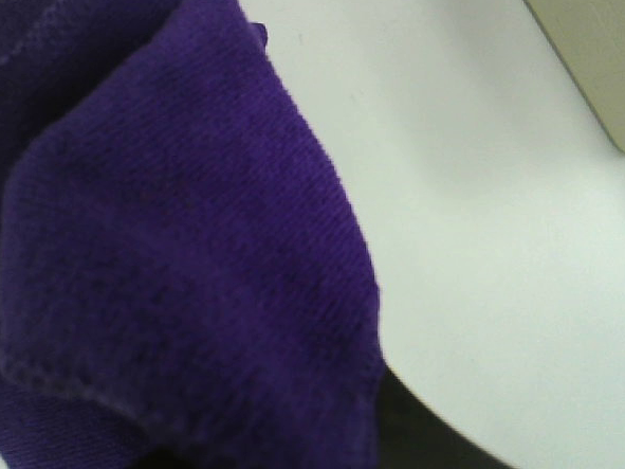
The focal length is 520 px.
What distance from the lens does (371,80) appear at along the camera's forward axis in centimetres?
27.2

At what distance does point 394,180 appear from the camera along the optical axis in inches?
10.81

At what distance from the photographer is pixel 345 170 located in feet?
0.849

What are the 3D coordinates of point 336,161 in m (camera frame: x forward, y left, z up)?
(0.256, -0.012, 0.036)

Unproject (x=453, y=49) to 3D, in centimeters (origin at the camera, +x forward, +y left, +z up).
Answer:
(30.5, -8.3, 10.9)

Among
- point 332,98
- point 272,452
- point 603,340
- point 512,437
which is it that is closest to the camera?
point 272,452

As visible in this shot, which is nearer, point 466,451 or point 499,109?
point 466,451

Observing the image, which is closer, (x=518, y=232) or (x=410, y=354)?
(x=410, y=354)

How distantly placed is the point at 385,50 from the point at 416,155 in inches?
2.32

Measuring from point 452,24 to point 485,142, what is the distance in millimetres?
72

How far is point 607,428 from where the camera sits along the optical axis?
351 mm

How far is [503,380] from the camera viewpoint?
303 millimetres

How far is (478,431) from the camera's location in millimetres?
290

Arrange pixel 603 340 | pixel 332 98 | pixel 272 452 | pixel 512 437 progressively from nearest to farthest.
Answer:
pixel 272 452 → pixel 332 98 → pixel 512 437 → pixel 603 340

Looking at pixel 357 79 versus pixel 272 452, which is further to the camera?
pixel 357 79

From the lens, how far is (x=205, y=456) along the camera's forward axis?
0.066m

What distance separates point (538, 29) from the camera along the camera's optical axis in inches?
13.75

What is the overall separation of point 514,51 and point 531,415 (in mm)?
223

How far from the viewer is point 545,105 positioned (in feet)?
1.134

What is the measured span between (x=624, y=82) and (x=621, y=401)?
8.41 inches

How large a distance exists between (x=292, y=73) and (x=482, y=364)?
0.617 feet

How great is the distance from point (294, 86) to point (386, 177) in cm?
6.7

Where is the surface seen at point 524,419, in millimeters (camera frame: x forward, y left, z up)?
(309, -121, -106)
